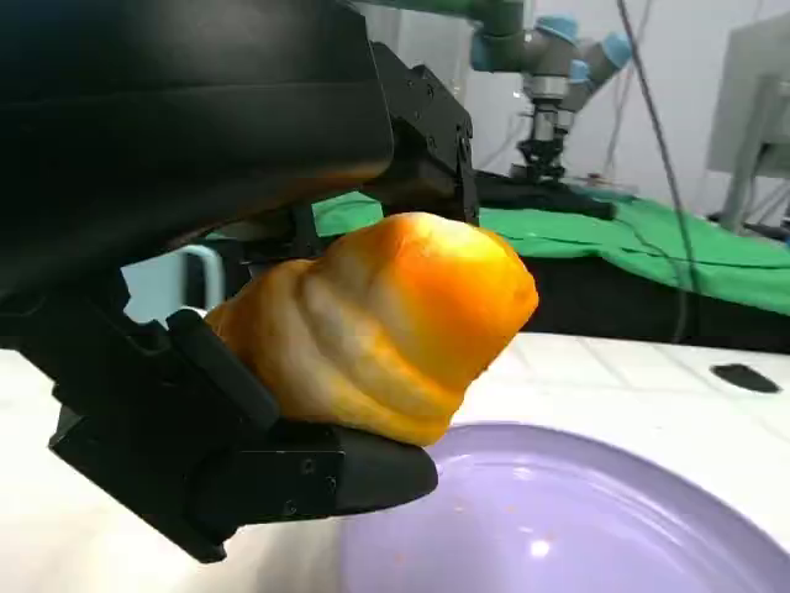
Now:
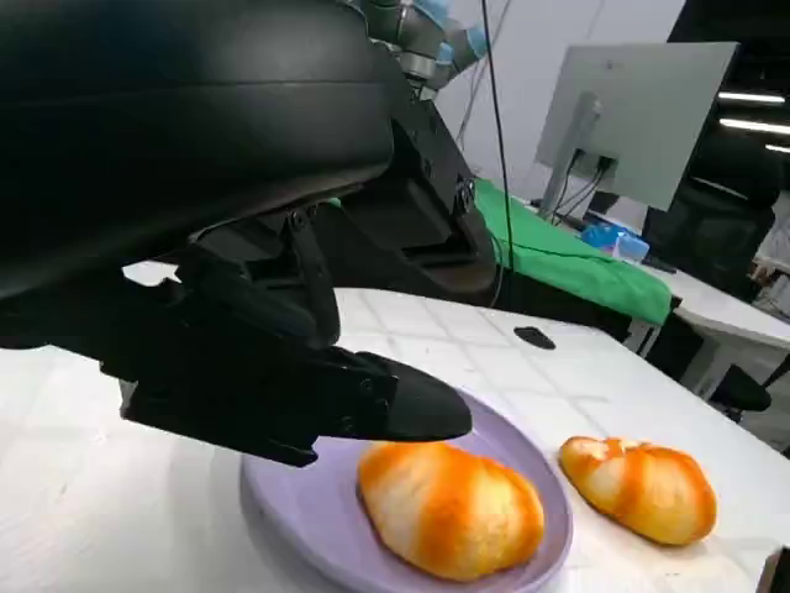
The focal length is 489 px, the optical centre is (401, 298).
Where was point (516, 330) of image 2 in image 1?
[716, 370]
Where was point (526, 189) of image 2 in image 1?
[699, 203]
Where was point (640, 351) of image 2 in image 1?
out of view
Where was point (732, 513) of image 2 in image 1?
out of view
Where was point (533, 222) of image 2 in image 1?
[717, 236]
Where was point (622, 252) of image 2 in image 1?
out of view
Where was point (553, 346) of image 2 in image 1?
[774, 388]
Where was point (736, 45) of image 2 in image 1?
out of view
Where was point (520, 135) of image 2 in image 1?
[682, 146]
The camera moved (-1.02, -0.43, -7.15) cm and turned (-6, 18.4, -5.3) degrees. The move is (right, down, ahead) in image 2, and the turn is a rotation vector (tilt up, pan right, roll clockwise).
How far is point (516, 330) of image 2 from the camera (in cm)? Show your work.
In image 1: (716, 370)
Lens distortion: small
Without the rotation = (716, 370) rotated by (6, -18.4, 5.3) degrees = (520, 330)
Shift in x = 520 - 516 = 4 px, too small to triangulate
Depth by eye ≈ 63.9 cm
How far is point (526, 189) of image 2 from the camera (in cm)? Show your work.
In image 1: (699, 203)
Lens distortion: small
Without the rotation = (699, 203) rotated by (6, -18.4, 5.3) degrees = (526, 183)
Shift in y = 183 - 189 = -6 px, too small to triangulate
Depth by eye ≈ 199.1 cm
